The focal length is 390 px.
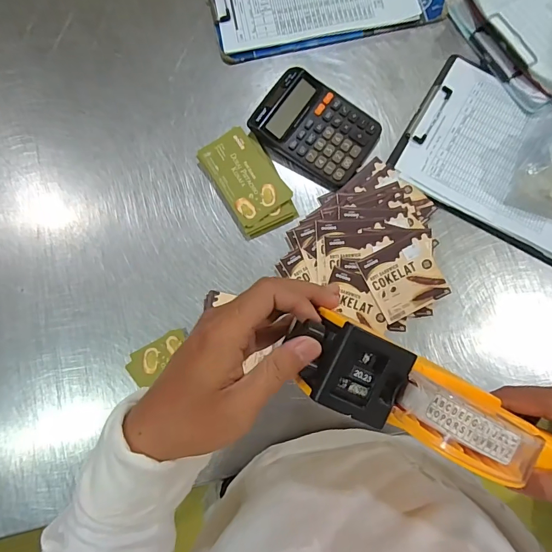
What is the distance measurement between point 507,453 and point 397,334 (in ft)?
0.98

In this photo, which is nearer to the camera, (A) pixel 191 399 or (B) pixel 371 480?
(A) pixel 191 399

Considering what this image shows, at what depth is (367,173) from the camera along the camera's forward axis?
0.54m

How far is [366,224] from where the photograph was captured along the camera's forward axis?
0.52 m

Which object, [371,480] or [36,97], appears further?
[36,97]

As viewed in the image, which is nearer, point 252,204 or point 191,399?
point 191,399

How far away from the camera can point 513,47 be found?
1.839 feet

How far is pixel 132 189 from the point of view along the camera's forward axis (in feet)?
1.85

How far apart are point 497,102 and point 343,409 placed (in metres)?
0.54

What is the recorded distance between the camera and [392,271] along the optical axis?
1.670 ft

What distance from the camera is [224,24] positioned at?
0.59 meters

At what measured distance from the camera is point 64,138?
576 millimetres

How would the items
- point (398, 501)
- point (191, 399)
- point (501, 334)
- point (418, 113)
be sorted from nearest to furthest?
1. point (191, 399)
2. point (398, 501)
3. point (501, 334)
4. point (418, 113)

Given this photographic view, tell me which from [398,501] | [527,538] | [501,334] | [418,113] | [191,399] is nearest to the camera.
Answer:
[191,399]

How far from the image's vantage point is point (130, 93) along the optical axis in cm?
59.3

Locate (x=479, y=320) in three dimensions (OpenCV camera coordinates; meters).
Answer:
(0.264, 0.058, 0.511)

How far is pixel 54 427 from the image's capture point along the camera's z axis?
1.642 ft

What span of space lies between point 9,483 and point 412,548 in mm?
495

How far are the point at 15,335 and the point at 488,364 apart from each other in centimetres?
62.0

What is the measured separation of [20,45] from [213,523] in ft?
2.37

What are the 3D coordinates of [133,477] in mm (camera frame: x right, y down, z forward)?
(-86, 122, 238)

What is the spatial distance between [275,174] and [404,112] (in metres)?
0.21

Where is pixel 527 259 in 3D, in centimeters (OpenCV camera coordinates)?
(33.3, -2.1, 52.2)
